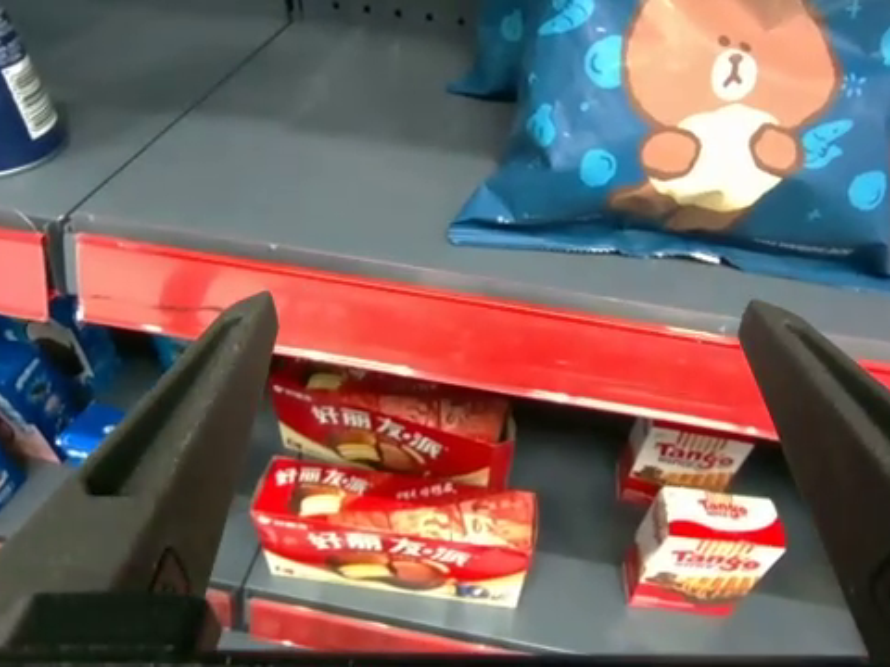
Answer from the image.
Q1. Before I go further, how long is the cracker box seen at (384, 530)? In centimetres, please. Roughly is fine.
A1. 24

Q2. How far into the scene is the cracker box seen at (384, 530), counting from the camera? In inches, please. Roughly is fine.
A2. 20

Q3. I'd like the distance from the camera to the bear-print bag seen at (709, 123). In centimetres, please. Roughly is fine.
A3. 25

